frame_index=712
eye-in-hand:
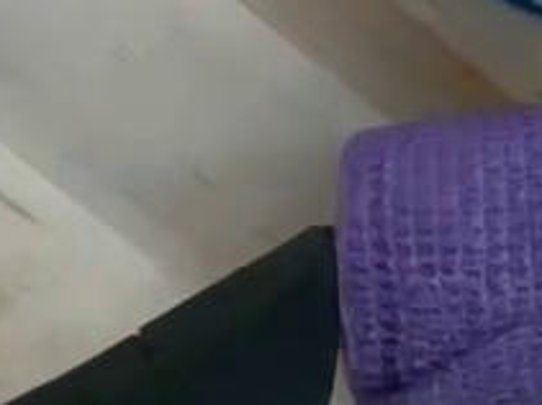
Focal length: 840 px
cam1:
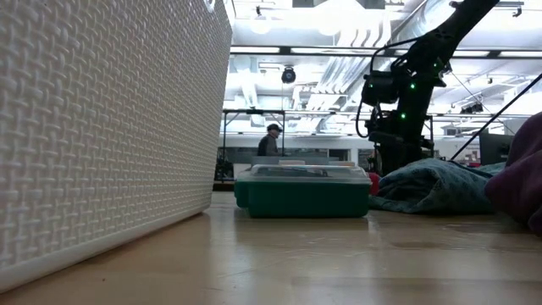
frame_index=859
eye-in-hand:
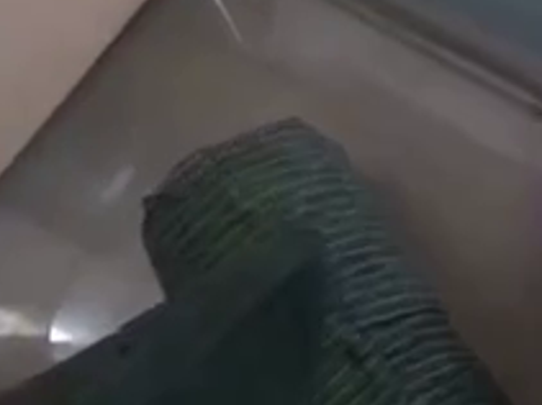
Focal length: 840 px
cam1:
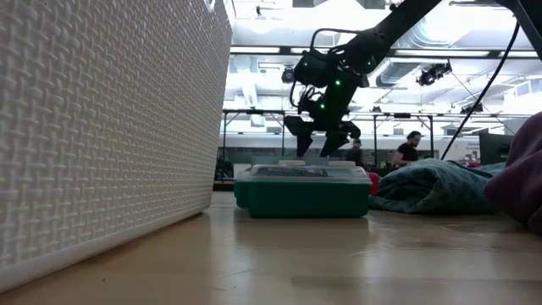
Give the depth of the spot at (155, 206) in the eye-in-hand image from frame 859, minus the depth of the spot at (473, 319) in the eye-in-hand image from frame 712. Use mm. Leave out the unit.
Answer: 76
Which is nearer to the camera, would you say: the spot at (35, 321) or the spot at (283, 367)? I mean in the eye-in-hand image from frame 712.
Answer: spot at (283, 367)
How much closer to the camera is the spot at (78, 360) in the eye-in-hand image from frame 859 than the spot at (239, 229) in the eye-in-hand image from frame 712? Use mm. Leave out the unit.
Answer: 72
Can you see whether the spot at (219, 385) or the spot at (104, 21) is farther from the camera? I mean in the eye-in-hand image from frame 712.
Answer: spot at (104, 21)
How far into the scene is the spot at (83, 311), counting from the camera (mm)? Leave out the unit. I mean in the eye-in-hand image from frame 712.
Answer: 157
